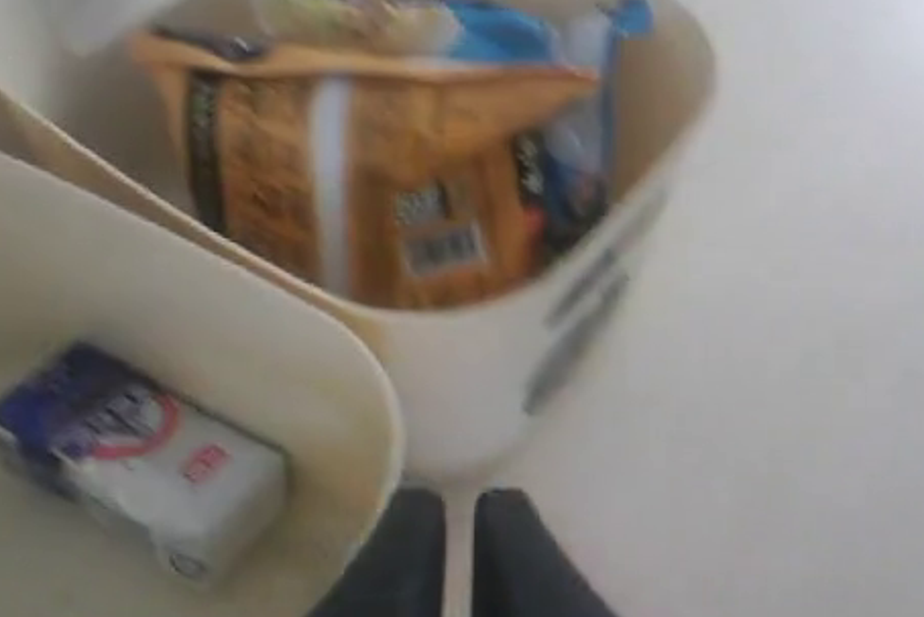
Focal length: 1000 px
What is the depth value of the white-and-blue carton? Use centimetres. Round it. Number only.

37

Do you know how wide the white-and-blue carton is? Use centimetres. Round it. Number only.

5

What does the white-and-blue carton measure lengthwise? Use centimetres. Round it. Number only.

11

